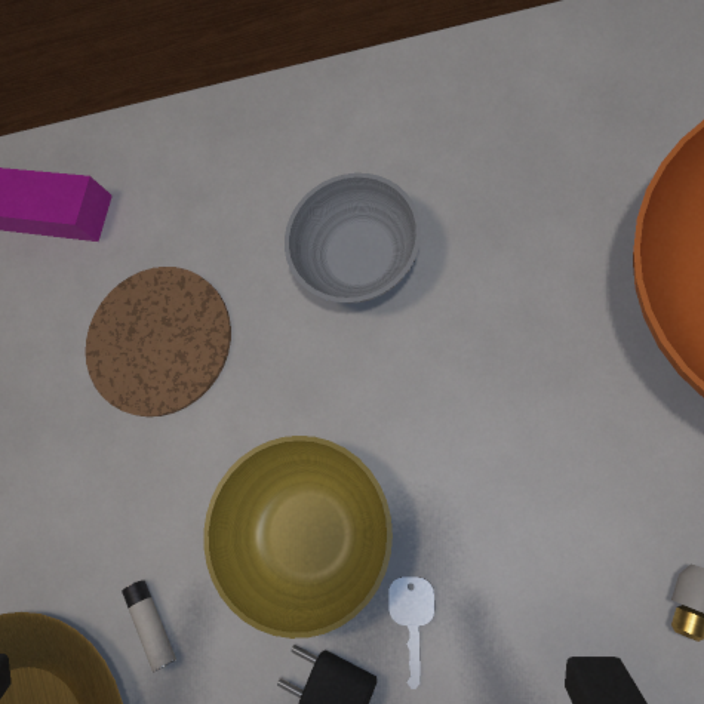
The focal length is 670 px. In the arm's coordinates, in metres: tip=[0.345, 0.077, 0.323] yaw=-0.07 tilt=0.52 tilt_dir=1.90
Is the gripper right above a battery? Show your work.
Battery: pixel (148, 624)
Going straight down, the gripper lands at: (422, 578)
Error right in the picture ≈ -0.158 m
Error up in the picture ≈ -0.028 m
Picture right, in the arm's axes = (cos(yaw), sin(yaw)) = (cos(-0.07), sin(-0.07)) = (0.998, -0.070)
Picture up, in the arm's axes = (-sin(yaw), cos(yaw)) = (0.070, 0.998)
Move = error right · picture right + error up · picture up = -0.158 · (0.998, -0.070) + (-0.028) · (0.070, 0.998) = (-0.160, -0.017) m
Target = tip + move = (0.345, 0.077) + (-0.160, -0.017) = (0.185, 0.060) m
Distance to move = √((-0.160)² + (-0.017)²) = 0.161 m
Lined up (within 0.02 m)? 0.161 ≥ 0.02, so no
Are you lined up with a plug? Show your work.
Plug: pixel (332, 683)
Going straight down, the gripper lands at: (422, 578)
Error right in the picture ≈ -0.046 m
Error up in the picture ≈ -0.052 m
Picture right, in the arm's axes = (cos(yaw), sin(yaw)) = (cos(-0.07), sin(-0.07)) = (0.998, -0.070)
Picture up, in the arm's axes = (-sin(yaw), cos(yaw)) = (0.070, 0.998)
Move = error right · picture right + error up · picture up = -0.046 · (0.998, -0.070) + (-0.052) · (0.070, 0.998) = (-0.050, -0.049) m
Target = tip + move = (0.345, 0.077) + (-0.050, -0.049) = (0.295, 0.028) m
Distance to move = √((-0.050)² + (-0.049)²) = 0.070 m
Lined up (within 0.02 m)? 0.070 ≥ 0.02, so no
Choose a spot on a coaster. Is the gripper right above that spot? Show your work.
Coaster: pixel (157, 341)
Going straight down, the gripper lands at: (422, 578)
Error right in the picture ≈ -0.173 m
Error up in the picture ≈ 0.145 m
Picture right, in the arm's axes = (cos(yaw), sin(yaw)) = (cos(-0.07), sin(-0.07)) = (0.998, -0.070)
Picture up, in the arm's axes = (-sin(yaw), cos(yaw)) = (0.070, 0.998)
Move = error right · picture right + error up · picture up = -0.173 · (0.998, -0.070) + 0.145 · (0.070, 0.998) = (-0.163, 0.157) m
Target = tip + move = (0.345, 0.077) + (-0.163, 0.157) = (0.182, 0.234) m
Distance to move = √((-0.163)² + 0.157²) = 0.226 m
Lined up (within 0.02 m)? 0.226 ≥ 0.02, so no
